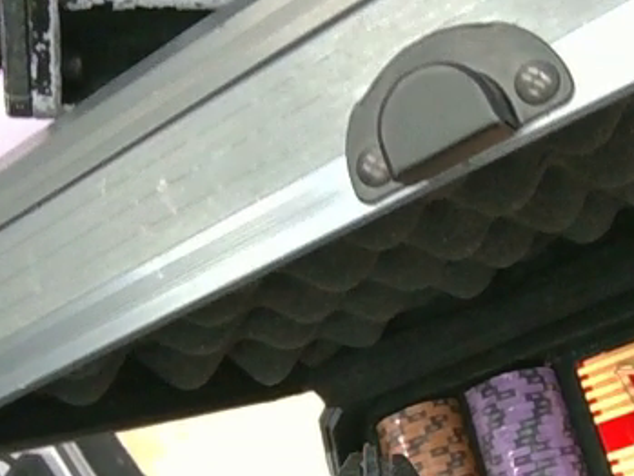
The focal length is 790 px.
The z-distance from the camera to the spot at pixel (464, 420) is 33.8 centimeters.
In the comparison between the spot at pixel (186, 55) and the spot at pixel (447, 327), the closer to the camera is the spot at pixel (186, 55).
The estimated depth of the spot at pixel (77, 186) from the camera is 14.7 centimeters.
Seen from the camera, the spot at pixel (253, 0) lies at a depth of 13.5 centimeters.
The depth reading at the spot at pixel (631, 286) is 29.6 centimeters.
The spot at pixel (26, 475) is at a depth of 52.0 centimeters.
